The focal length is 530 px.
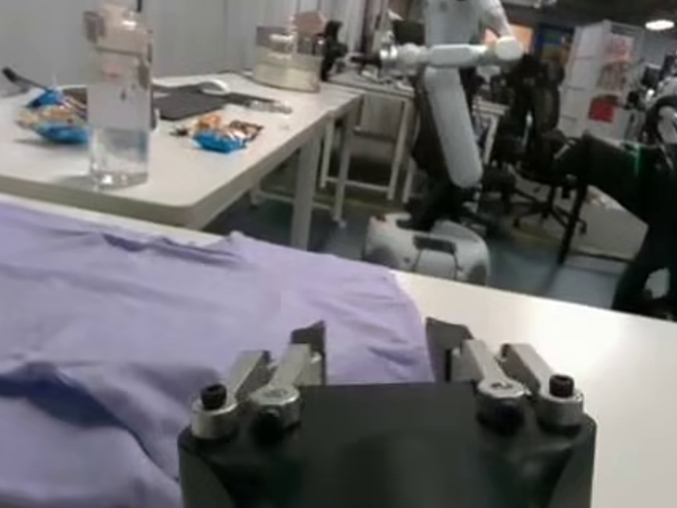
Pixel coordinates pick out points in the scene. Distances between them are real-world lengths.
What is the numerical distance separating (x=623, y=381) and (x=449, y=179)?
77.97 inches

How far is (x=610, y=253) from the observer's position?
129.64 inches

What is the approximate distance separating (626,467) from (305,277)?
0.307 m

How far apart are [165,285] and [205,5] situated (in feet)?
12.307

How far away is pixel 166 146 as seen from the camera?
91.4cm

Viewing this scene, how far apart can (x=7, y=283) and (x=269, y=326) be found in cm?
20.0

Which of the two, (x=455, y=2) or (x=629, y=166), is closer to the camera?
(x=455, y=2)

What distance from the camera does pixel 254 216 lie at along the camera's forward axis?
10.185 ft

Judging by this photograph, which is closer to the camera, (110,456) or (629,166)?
(110,456)

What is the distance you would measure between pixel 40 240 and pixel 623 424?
1.659ft

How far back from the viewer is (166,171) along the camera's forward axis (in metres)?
0.767

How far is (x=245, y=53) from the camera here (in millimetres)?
4592

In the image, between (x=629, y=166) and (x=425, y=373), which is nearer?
(x=425, y=373)

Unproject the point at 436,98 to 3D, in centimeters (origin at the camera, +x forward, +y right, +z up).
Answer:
(209.2, 39.5, 62.2)

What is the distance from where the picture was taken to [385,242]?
7.440 feet

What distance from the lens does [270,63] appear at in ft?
7.082

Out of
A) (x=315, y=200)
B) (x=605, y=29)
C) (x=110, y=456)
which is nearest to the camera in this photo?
(x=110, y=456)

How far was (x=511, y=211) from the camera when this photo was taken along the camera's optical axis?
12.619 ft

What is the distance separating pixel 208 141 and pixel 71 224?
44.1 cm

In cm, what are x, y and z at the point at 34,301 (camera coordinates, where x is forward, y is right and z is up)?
(40.5, -22.0, -3.4)

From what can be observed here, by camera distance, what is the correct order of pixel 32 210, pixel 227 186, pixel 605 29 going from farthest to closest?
1. pixel 605 29
2. pixel 227 186
3. pixel 32 210

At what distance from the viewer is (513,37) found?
1.809 metres

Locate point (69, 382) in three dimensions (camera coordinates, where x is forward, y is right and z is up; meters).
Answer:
(0.312, -0.151, -0.072)
